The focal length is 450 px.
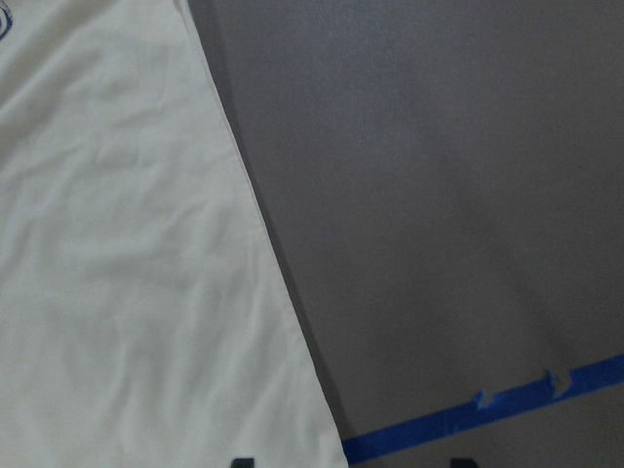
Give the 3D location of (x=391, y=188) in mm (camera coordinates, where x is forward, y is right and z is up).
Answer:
(209, 36, 20)

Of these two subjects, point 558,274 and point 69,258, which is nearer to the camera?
point 558,274

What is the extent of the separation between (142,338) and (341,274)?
0.310 ft

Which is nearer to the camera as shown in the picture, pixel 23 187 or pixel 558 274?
pixel 558 274

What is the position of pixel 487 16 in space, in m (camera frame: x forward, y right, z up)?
(0.223, 0.086, 0.107)

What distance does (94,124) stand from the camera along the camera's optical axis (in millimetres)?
232

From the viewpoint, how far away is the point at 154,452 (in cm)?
19.4

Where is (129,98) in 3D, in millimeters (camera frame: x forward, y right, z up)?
(235, -96, 70)

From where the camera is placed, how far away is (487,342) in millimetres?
190

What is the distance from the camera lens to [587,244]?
0.194m

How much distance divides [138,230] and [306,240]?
81 millimetres

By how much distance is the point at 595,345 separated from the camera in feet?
0.607

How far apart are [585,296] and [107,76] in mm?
255

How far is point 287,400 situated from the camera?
0.193 meters

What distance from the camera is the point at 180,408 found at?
197mm

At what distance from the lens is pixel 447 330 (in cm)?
19.3

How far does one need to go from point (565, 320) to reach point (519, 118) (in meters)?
0.093

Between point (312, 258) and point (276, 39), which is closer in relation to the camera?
point (312, 258)

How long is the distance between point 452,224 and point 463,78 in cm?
7.3

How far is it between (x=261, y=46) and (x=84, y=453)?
210 millimetres

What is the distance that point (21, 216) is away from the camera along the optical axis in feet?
0.732
